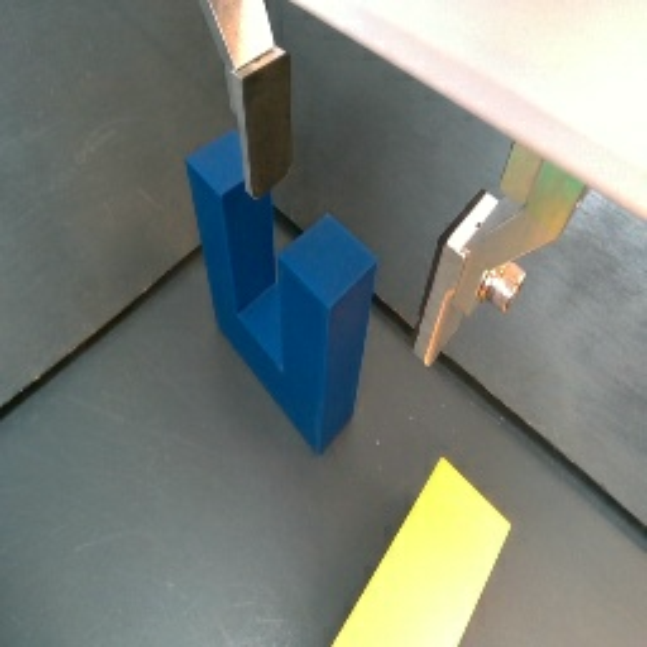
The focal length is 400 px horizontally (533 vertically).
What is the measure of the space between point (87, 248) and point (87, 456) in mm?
99

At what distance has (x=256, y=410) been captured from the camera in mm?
243

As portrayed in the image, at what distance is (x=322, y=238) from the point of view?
0.559 feet

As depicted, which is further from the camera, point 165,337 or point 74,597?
point 165,337

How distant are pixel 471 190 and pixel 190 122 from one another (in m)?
0.204

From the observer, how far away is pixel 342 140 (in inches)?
11.59

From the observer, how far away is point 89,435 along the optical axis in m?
0.231

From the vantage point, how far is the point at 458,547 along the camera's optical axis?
6.81 inches

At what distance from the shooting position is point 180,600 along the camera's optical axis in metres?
0.192

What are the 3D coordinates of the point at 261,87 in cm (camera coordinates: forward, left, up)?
(12.8, 1.8, 5.9)

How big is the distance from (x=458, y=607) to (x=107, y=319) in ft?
0.783

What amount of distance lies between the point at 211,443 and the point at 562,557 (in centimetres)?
19.8

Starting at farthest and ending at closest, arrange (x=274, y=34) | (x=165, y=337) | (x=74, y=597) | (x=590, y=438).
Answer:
(x=274, y=34) > (x=165, y=337) > (x=590, y=438) > (x=74, y=597)

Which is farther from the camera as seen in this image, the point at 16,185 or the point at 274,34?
the point at 274,34

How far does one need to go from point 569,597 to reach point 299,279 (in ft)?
0.606

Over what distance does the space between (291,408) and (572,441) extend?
0.162 metres

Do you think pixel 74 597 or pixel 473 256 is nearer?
pixel 473 256

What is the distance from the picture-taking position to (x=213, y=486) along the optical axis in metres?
0.220

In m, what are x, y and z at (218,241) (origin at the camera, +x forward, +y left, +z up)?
(0.206, 0.051, 0.033)

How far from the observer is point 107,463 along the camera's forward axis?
223 millimetres

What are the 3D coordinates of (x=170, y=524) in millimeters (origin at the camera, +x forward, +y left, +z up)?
(209, 77, -79)

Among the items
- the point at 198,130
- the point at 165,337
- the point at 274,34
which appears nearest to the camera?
the point at 165,337

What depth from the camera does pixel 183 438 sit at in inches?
9.16
